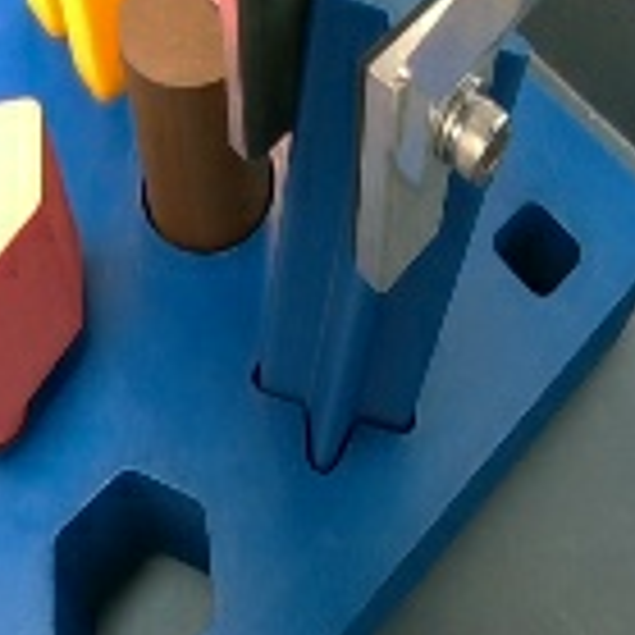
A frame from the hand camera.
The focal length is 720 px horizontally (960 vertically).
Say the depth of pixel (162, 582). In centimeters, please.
Approx. 22.8 cm.
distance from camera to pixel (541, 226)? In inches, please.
Approx. 9.3 in.
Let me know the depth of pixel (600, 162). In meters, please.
Approx. 0.241 m.
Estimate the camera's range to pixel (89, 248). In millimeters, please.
Approx. 220 mm.
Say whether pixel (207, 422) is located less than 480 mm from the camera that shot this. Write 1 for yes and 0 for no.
1
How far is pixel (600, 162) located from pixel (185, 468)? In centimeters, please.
Approx. 15.6 cm.
